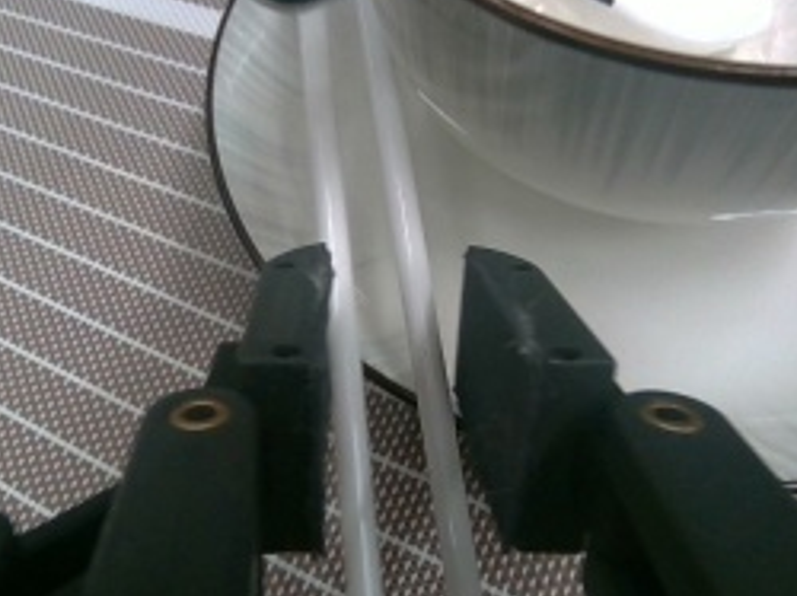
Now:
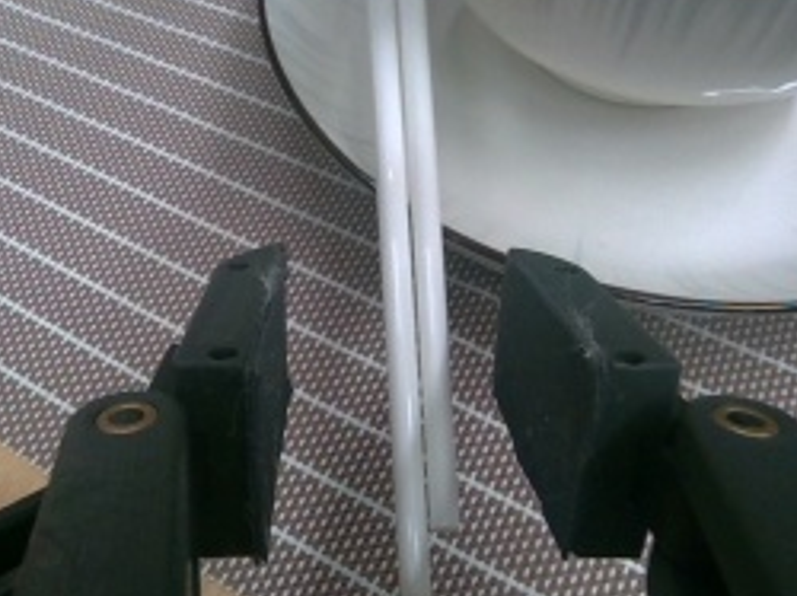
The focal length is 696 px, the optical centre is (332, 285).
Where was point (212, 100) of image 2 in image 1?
[174, 212]
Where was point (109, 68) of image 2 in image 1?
[67, 181]
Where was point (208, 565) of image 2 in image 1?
out of view
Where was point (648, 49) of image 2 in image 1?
[636, 184]
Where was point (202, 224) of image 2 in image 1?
[166, 359]
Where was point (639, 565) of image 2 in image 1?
out of view
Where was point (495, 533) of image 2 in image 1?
out of view
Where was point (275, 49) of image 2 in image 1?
[226, 179]
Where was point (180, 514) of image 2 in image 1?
on the gripper
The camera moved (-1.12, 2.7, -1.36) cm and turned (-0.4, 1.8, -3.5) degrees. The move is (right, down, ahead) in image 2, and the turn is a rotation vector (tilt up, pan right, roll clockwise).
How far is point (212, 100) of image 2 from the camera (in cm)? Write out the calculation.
In image 1: (174, 212)
Lens distortion: small
With the camera's turn undone = (174, 212) rotated by (0.4, -1.8, 3.5) degrees = (156, 196)
Parallax in y = 196 - 100 = 96 px
Pixels from centre = 196 - 285 = -89 px
Depth = (focal length * move down - pixels from centre * move ahead) / parallax = (696 * 2.7 - (-89) * (-1.36)) / 96 = (1879.2 - 121.04) / 96 = 1758.16 / 96 = 18.3 cm
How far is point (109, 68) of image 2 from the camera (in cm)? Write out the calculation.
In image 1: (67, 181)
Lens distortion: small
With the camera's turn undone = (67, 181) rotated by (0.4, -1.8, 3.5) degrees = (48, 158)
Parallax in y = 158 - 68 = 90 px
Pixels from centre = 158 - 285 = -127 px
Depth = (focal length * move down - pixels from centre * move ahead) / parallax = (696 * 2.7 - (-127) * (-1.36)) / 90 = (1879.2 - 172.72) / 90 = 1706.48 / 90 = 19.0 cm
